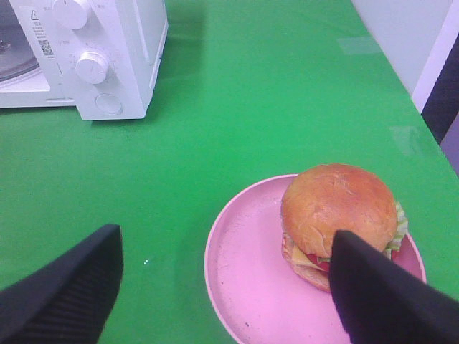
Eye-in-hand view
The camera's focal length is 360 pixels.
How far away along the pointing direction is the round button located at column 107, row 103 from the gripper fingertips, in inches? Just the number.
15

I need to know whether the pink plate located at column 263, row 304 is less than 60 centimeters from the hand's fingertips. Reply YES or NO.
YES

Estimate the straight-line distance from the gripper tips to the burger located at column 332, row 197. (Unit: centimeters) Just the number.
21

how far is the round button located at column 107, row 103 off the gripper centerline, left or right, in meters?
0.16 left

